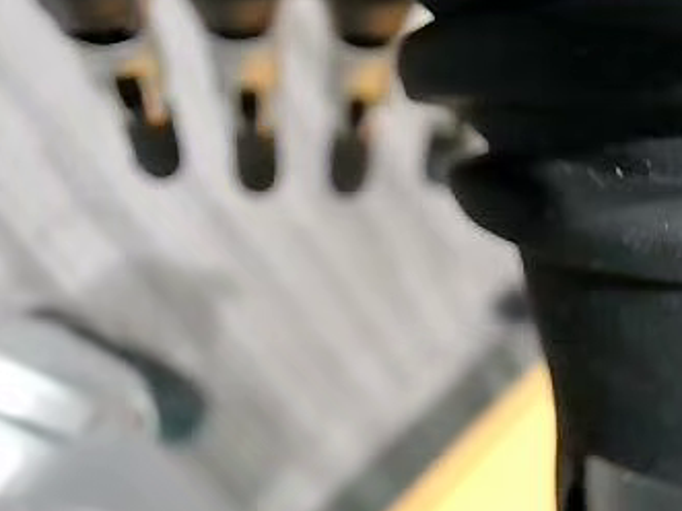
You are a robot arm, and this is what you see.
Work out how far the spot at pixel [303, 205] is from the camera's viewpoint. In millimeters, please. Leave out the unit. 627
More than 1000 millimeters between the camera and the spot at pixel [163, 268]? No.
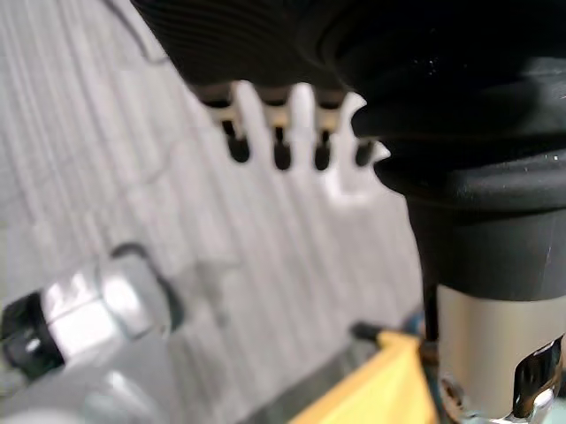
Work out how far the spot at pixel [35, 302] is from the camera's viewpoint. In millimeters, please. Leave out the unit. 212
More than 200 millimeters between the camera and the spot at pixel [174, 139]? Yes.
